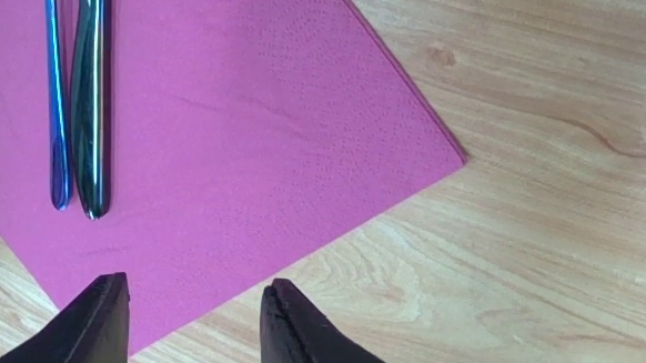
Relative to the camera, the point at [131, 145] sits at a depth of 284 millimetres.
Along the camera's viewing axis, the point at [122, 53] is 269 millimetres out.
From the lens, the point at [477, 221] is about 255 millimetres away.
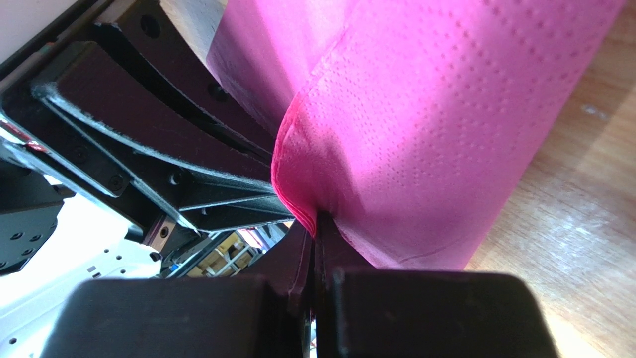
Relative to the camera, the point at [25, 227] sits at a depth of 186 millimetres.
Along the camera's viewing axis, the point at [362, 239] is 132 millimetres out.
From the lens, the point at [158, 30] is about 115 millimetres away.
